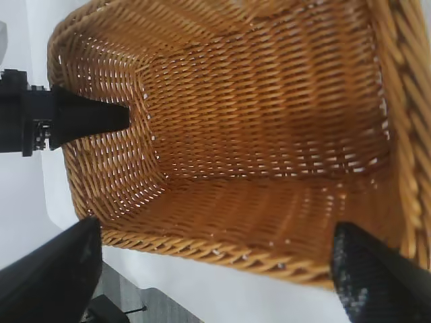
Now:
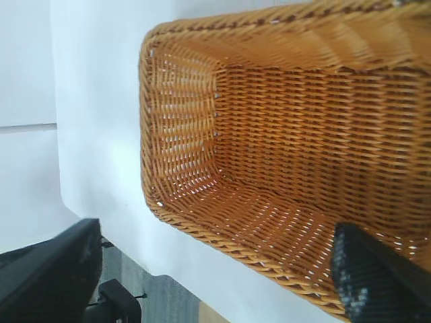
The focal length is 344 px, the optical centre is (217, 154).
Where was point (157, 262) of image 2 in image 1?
[144, 274]
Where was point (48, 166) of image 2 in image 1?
[32, 182]
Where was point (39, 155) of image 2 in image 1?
[22, 171]
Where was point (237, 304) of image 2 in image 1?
[224, 314]
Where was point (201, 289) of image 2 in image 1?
[188, 299]
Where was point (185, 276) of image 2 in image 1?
[172, 288]
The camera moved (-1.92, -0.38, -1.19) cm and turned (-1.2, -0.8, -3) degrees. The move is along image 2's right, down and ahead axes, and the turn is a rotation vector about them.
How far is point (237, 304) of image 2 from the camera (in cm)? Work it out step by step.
Match in image 1: (224, 314)
Lens distortion: small
With the camera's turn undone = (224, 314) rotated by (1.2, 0.8, 3) degrees = (221, 306)
Disparity in x = 221 − 237 = -16 px
Pixels from centre = 221 − 217 = 4 px
Depth = (focal length × move right − pixels from centre × move ahead) / disparity = (344 × (-1.92) − 4 × (-1.19)) / (-16) = (-660.48 − (-4.76)) / (-16) = -655.72 / (-16) = 41.0 cm
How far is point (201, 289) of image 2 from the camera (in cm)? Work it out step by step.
Match in image 1: (188, 299)
Lens distortion: small
With the camera's turn undone = (188, 299) rotated by (1.2, 0.8, 3) degrees = (186, 289)
Disparity in x = 186 − 201 = -15 px
Pixels from centre = 186 − 217 = -31 px
Depth = (focal length × move right − pixels from centre × move ahead) / disparity = (344 × (-1.92) − (-31) × (-1.19)) / (-15) = (-660.48 − 36.89) / (-15) = -697.37 / (-15) = 46.5 cm
